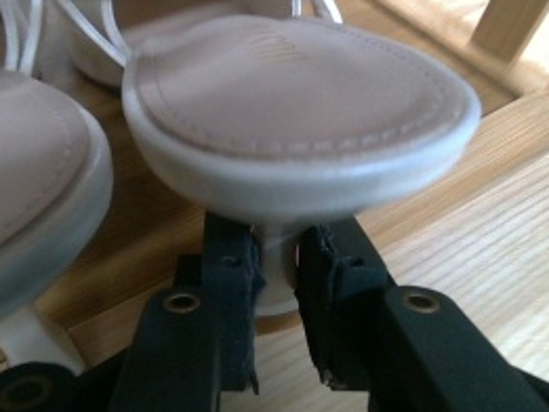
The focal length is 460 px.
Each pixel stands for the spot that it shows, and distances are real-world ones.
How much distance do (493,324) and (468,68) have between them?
112 millimetres

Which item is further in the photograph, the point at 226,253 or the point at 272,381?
the point at 272,381

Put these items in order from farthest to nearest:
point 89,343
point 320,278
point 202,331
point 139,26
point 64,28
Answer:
point 139,26
point 64,28
point 89,343
point 320,278
point 202,331

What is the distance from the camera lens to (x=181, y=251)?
0.423 ft

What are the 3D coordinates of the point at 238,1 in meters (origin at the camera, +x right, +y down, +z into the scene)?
(-0.017, -0.097, 0.216)

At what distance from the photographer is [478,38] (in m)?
0.199

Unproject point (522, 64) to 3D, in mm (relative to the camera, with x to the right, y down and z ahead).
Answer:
(99, -57, 194)

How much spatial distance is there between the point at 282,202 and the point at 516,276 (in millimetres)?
107

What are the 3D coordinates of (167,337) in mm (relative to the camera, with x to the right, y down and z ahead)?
(-15, 18, 61)

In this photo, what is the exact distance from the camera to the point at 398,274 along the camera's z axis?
141mm

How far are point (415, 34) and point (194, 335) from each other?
0.190 meters

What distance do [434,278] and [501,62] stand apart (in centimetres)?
10.6

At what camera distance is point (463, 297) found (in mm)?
139

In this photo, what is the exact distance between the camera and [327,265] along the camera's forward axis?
0.267 feet

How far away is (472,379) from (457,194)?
0.379ft

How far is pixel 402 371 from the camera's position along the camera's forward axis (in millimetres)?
62

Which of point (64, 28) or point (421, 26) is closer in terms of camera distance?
point (64, 28)

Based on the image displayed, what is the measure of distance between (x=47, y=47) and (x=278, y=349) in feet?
0.537

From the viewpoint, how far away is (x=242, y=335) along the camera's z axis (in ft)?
0.255

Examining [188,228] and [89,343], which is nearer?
[89,343]

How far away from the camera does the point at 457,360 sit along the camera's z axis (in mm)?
59

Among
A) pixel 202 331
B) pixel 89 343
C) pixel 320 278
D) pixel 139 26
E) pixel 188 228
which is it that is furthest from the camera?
pixel 139 26

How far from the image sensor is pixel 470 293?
0.140 meters
